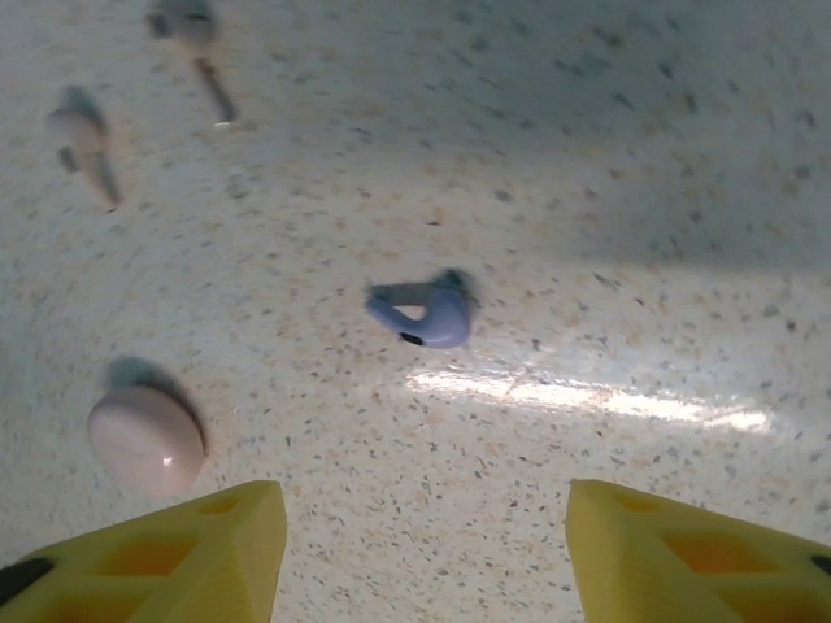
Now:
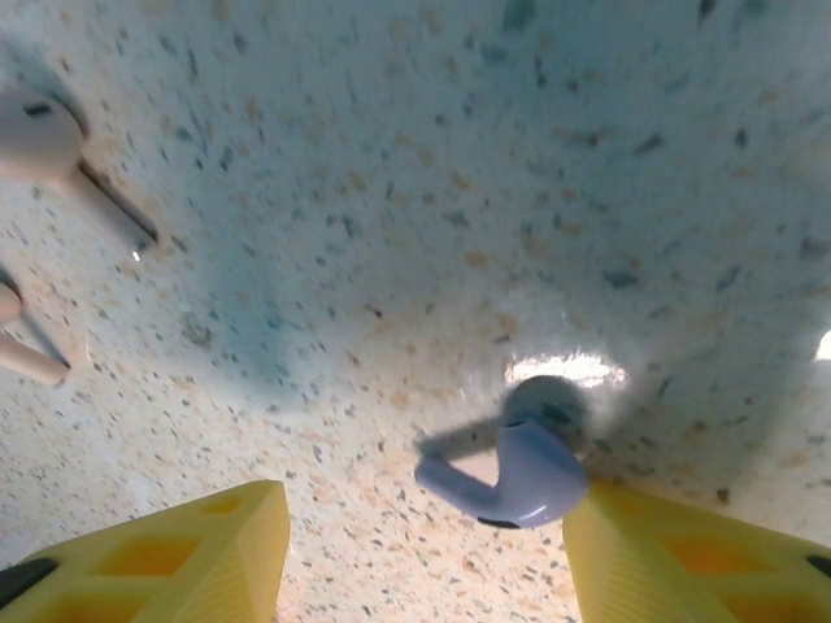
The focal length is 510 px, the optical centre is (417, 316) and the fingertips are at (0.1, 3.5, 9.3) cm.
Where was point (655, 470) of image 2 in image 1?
[502, 323]
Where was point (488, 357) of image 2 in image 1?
[424, 234]
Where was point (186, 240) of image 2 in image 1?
[258, 124]
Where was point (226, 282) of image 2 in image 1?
[273, 157]
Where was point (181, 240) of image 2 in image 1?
[255, 123]
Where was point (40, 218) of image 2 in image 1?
[152, 86]
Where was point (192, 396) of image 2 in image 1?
[213, 239]
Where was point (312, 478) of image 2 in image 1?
[283, 315]
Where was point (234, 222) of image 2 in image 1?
[293, 118]
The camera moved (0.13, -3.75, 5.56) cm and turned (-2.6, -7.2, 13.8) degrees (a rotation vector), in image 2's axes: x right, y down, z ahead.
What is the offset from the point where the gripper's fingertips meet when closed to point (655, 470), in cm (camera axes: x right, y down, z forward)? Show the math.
In image 1: (502, 323)
Lens distortion: small
Without the rotation = (502, 323) rotated by (2.6, 7.2, -13.8) degrees = (566, 271)
Parallax in y = 271 - 470 = -199 px
Pixels from centre = 271 - 316 = -45 px
Depth = (focal length × move down - pixels from centre × move ahead) / parallax = (510 × (-3.75) - (-45) × 5.56) / (-199) = (-1912.5 - (-250.2)) / (-199) = -1662.3 / (-199) = 8.4 cm
Right of the camera = (x - centre x) × depth / focal length = (655 - 417) × 8.4 / 510 = 3.9 cm
Down from the camera = (y - centre y) × depth / focal length = (470 - 316) × 8.4 / 510 = 2.5 cm
Offset = (right, down, depth) - fingertips = (3.9, 2.5, 8.4) - (0.1, 3.5, 9.3) = (3.8, -1.0, -0.9) cm
Between the fingers? maybe
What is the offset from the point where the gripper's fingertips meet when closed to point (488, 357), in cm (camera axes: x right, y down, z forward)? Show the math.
In image 1: (424, 234)
Lens distortion: small
Without the rotation = (424, 234) rotated by (2.6, 7.2, -13.8) degrees = (465, 203)
Parallax in y = 203 - 357 = -154 px
Pixels from centre = 203 - 316 = -113 px
Depth = (focal length × move down - pixels from centre × move ahead) / parallax = (510 × (-3.75) - (-113) × 5.56) / (-154) = (-1912.5 - (-628.28)) / (-154) = -1284.22 / (-154) = 8.3 cm
Right of the camera = (x - centre x) × depth / focal length = (488 - 417) × 8.3 / 510 = 1.2 cm
Down from the camera = (y - centre y) × depth / focal length = (357 - 316) × 8.3 / 510 = 0.7 cm
Offset = (right, down, depth) - fingertips = (1.2, 0.7, 8.3) - (0.1, 3.5, 9.3) = (1.1, -2.8, -1.0) cm
Between the fingers? no
